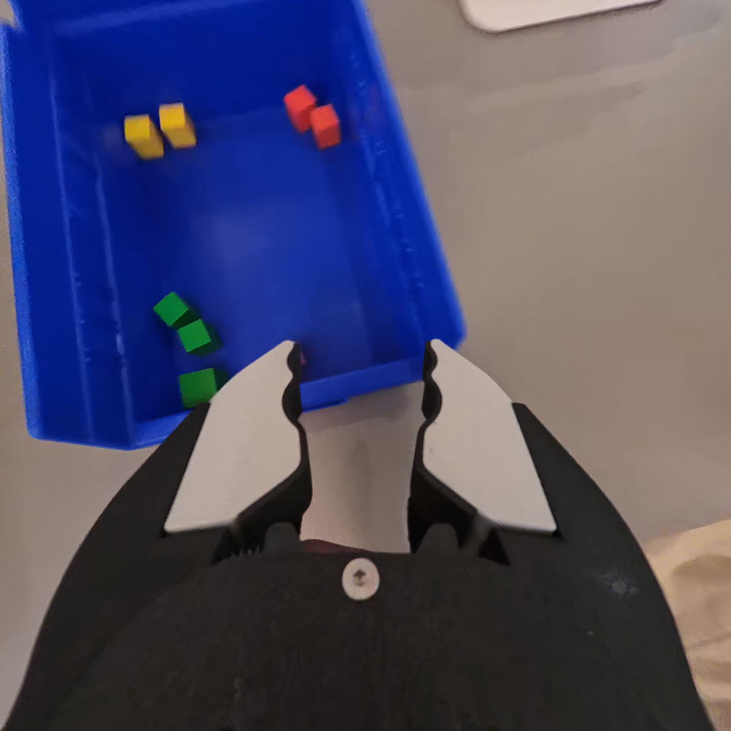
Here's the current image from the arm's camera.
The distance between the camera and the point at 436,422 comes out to 3.3 inches.
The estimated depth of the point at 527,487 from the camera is 2.6 inches.
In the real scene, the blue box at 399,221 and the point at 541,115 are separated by 9.1 inches, point to point.
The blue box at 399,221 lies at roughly 7.8 inches from the camera.
